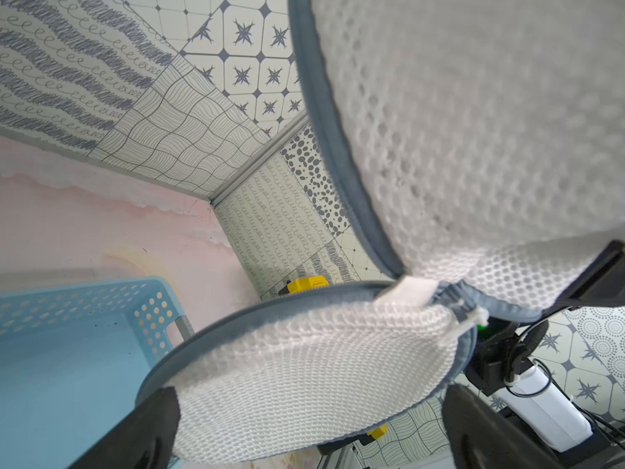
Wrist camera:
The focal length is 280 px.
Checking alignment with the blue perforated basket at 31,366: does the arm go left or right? left
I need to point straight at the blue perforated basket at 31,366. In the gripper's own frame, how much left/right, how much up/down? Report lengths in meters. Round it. left: 0.30 m / down: 0.16 m
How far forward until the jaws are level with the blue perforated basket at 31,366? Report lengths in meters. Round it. around 0.15 m
